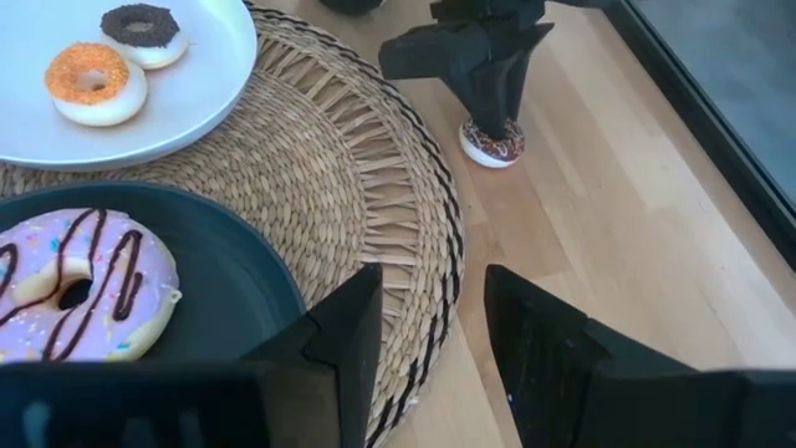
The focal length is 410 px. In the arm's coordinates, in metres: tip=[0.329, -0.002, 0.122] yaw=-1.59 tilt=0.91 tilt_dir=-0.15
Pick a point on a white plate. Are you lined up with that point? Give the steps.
White plate: at (197, 86)
Spot straight below the gripper: (377, 378)
Offset right in the image ≈ -0.132 m
Offset up in the image ≈ 0.178 m
Image right, in the arm's axes = (cos(yaw), sin(yaw)) = (cos(-1.59), sin(-1.59)) = (-0.019, -1.000)
Image up, in the arm's axes = (-sin(yaw), cos(yaw)) = (1.000, -0.019)
Move = offset right × image right + offset up × image up = -0.132 × (-0.019, -1.000) + 0.178 × (1.000, -0.019) = (0.181, 0.129) m
Target = tip + move = (0.329, -0.002) + (0.181, 0.129) = (0.510, 0.127) m
Distance to move = √(0.181² + 0.129²) = 0.222 m
Lined up (within 0.02 m)? 0.222 ≥ 0.02, so no
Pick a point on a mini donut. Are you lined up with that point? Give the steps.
Mini donut: at (95, 82)
Spot straight below the gripper: (377, 378)
Offset right in the image ≈ -0.179 m
Offset up in the image ≈ 0.152 m
Image right, in the arm's axes = (cos(yaw), sin(yaw)) = (cos(-1.59), sin(-1.59)) = (-0.019, -1.000)
Image up, in the arm's axes = (-sin(yaw), cos(yaw)) = (1.000, -0.019)
Move = offset right × image right + offset up × image up = -0.179 × (-0.019, -1.000) + 0.152 × (1.000, -0.019) = (0.155, 0.176) m
Target = tip + move = (0.329, -0.002) + (0.155, 0.176) = (0.484, 0.174) m
Distance to move = √(0.155² + 0.176²) = 0.235 m
Lined up (within 0.02 m)? 0.235 ≥ 0.02, so no
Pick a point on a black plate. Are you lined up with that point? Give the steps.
Black plate: at (241, 304)
Spot straight below the gripper: (377, 378)
Offset right in the image ≈ -0.075 m
Offset up in the image ≈ 0.032 m
Image right, in the arm's axes = (cos(yaw), sin(yaw)) = (cos(-1.59), sin(-1.59)) = (-0.019, -1.000)
Image up, in the arm's axes = (-sin(yaw), cos(yaw)) = (1.000, -0.019)
Move = offset right × image right + offset up × image up = -0.075 × (-0.019, -1.000) + 0.032 × (1.000, -0.019) = (0.033, 0.074) m
Target = tip + move = (0.329, -0.002) + (0.033, 0.074) = (0.362, 0.072) m
Distance to move = √(0.033² + 0.074²) = 0.081 m
Lined up (within 0.02 m)? 0.081 ≥ 0.02, so no
